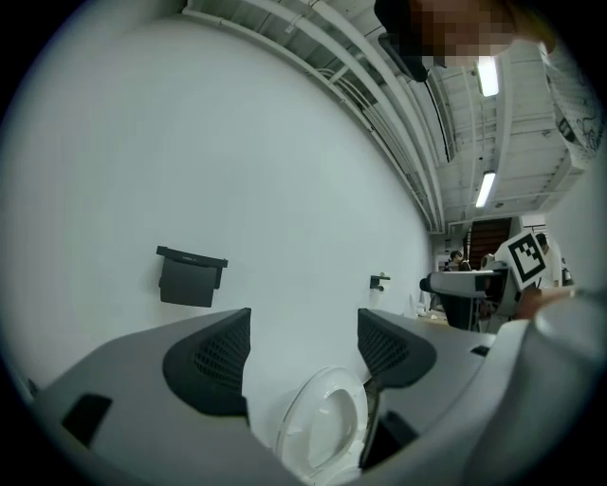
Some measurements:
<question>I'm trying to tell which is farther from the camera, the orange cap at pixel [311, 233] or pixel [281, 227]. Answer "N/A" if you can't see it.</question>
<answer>N/A</answer>
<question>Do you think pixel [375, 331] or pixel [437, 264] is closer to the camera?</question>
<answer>pixel [375, 331]</answer>
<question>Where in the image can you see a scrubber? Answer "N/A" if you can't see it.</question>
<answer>N/A</answer>
